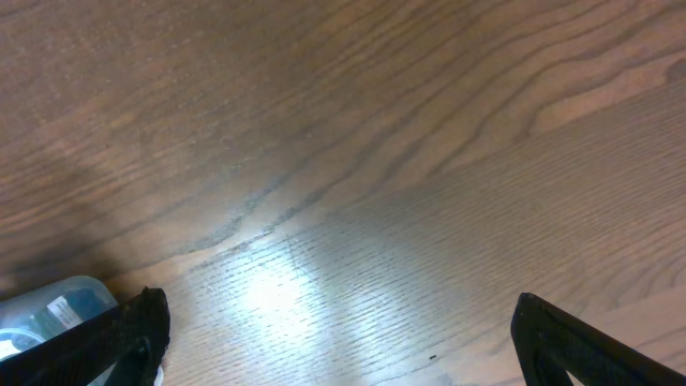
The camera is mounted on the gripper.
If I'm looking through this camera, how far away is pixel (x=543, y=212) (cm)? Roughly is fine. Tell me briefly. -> The range from the camera to pixel (x=543, y=212) is 27 centimetres.
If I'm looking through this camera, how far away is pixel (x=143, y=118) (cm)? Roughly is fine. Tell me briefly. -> The range from the camera to pixel (x=143, y=118) is 22 centimetres.
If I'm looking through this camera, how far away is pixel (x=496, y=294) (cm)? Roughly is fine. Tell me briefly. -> The range from the camera to pixel (x=496, y=294) is 28 centimetres.
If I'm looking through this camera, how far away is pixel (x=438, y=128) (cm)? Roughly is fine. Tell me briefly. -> The range from the camera to pixel (x=438, y=128) is 24 centimetres.
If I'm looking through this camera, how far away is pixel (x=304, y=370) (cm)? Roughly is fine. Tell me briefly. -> The range from the camera to pixel (x=304, y=370) is 29 centimetres.
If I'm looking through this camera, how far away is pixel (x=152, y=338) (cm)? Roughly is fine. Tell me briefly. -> The range from the camera to pixel (x=152, y=338) is 9 centimetres.
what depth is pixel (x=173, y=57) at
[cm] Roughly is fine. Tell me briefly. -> From where the picture was taken, pixel (x=173, y=57) is about 21 centimetres away.
